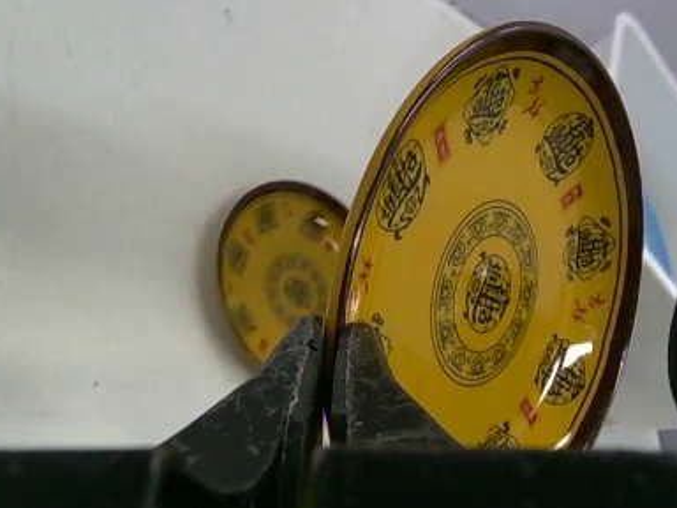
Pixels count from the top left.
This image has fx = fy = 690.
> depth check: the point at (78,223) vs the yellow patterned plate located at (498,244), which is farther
point at (78,223)
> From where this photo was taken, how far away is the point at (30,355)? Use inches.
13.7
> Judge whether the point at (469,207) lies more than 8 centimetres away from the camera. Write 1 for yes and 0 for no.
1
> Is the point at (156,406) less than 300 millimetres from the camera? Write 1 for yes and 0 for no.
0
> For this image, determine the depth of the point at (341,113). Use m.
0.569
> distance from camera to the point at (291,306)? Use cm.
46.8
